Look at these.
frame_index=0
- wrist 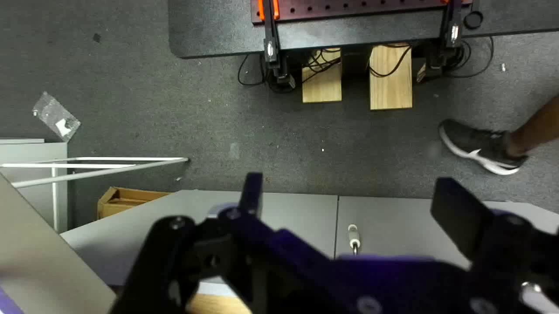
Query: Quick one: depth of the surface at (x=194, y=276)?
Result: 111 mm
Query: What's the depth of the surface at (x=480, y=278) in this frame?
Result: 78 mm
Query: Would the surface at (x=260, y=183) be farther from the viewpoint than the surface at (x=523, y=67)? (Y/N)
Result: N
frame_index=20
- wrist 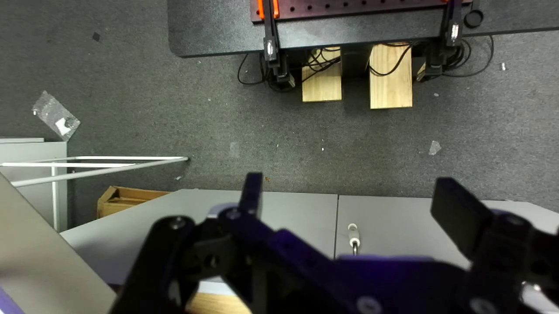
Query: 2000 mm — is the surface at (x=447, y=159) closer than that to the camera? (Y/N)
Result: Y
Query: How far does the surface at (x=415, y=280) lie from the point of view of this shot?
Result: 88 mm
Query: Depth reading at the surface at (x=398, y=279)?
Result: 88 mm
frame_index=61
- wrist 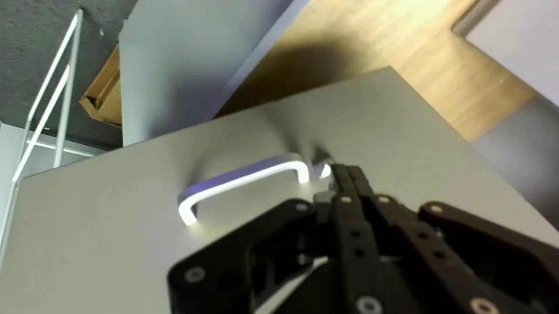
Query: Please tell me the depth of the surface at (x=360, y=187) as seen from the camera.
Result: 141 mm
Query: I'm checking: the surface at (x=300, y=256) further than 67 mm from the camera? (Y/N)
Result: Y
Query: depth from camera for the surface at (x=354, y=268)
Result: 81 mm
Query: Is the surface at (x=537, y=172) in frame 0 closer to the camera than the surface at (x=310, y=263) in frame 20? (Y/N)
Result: N
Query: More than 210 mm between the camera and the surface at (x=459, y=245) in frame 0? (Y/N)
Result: N
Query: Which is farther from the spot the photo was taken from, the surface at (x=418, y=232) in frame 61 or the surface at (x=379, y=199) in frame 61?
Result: The surface at (x=379, y=199) in frame 61
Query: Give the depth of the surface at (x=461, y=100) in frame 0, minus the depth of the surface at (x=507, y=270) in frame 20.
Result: 876 mm
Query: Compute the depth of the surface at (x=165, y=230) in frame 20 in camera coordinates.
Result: 104 mm
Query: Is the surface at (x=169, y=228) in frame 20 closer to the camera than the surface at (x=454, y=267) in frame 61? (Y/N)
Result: N
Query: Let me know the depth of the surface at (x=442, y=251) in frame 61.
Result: 90 mm
